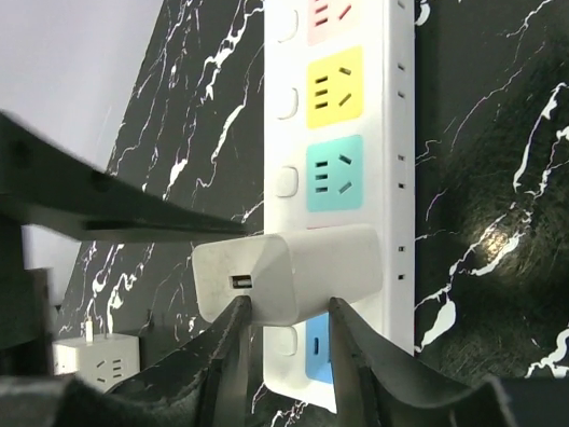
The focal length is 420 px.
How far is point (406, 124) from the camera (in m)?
0.194
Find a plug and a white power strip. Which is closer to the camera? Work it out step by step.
Plug: at (292, 271), depth ≈ 13.9 cm
White power strip: at (339, 109), depth ≈ 19.9 cm
Depths: 13.9 < 19.9
Closer: plug
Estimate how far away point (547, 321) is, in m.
0.169
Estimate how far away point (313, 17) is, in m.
0.210
